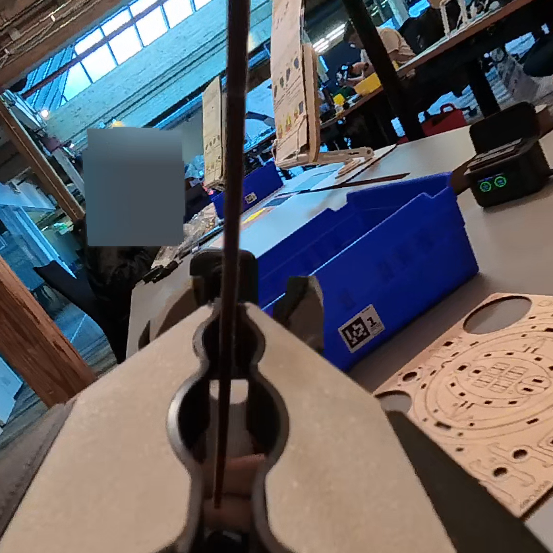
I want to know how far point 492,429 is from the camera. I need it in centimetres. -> 32.9 cm
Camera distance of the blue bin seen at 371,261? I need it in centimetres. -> 49.1 cm
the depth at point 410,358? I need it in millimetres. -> 461 mm
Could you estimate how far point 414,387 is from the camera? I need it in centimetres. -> 41.3 cm
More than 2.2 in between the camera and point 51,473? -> yes
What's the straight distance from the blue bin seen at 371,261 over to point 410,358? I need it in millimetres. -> 93 mm
